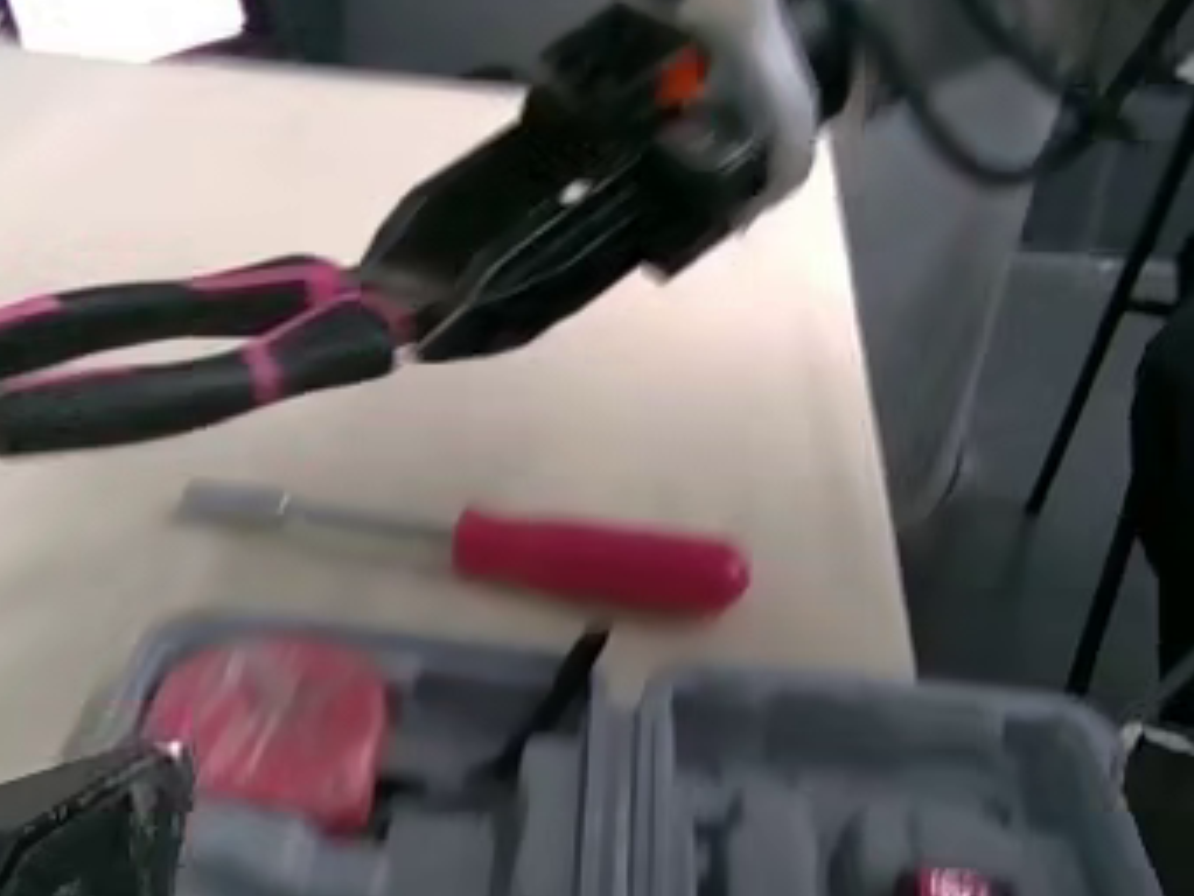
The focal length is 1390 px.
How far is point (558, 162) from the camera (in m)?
0.322
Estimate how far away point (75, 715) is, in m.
0.339
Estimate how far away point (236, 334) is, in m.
0.299
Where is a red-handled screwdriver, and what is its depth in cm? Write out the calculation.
Position in the image: (611, 565)
Endpoints: (179, 511), (745, 582)
Apparent size = sqrt((745 - 179)**2 + (582 - 511)**2) = 570 px
Actual size ~ 16.8 cm
Depth = focal length * actual size / apparent size = 1390 * 16.8 / 570 = 41.0 cm
